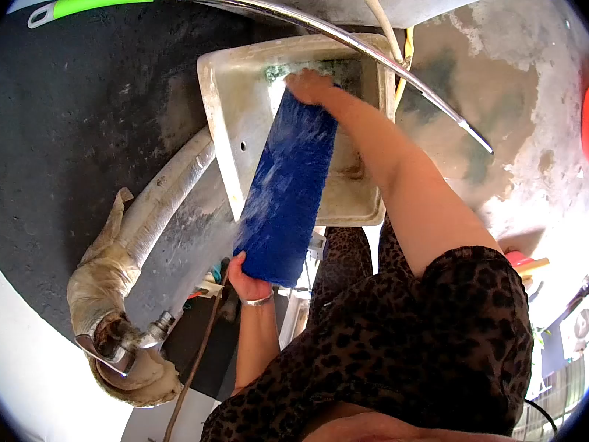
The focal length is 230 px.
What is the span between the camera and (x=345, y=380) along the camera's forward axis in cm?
16.5

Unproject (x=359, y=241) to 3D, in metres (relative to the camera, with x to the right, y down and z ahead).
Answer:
(0.232, 0.075, 0.785)

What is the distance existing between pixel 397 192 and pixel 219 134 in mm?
381

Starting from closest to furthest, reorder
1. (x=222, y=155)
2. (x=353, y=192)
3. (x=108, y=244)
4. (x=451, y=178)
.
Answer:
1. (x=108, y=244)
2. (x=222, y=155)
3. (x=353, y=192)
4. (x=451, y=178)

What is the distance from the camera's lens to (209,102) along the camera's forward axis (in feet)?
1.337

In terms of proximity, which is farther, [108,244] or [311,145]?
[311,145]

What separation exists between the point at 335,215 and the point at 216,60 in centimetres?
47.8

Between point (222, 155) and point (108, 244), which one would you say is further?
point (222, 155)

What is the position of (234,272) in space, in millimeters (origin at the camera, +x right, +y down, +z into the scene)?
(-105, 91, 384)

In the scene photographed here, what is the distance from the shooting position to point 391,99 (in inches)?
15.13

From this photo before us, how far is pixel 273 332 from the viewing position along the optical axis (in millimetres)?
401

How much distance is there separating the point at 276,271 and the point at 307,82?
37.1 cm

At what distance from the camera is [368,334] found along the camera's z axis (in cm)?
20.7

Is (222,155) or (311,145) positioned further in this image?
(222,155)

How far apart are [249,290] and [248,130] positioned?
390 millimetres

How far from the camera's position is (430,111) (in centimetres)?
73.7

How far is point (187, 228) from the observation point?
48.8cm

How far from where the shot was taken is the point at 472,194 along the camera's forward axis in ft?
2.905

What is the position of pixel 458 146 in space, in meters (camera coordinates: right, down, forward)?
(0.739, -0.320, 0.780)

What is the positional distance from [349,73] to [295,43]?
263 millimetres

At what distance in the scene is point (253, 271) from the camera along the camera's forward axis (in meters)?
0.387

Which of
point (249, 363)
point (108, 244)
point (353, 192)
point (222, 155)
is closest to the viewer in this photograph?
point (108, 244)

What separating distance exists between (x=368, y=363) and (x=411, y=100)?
3.039ft
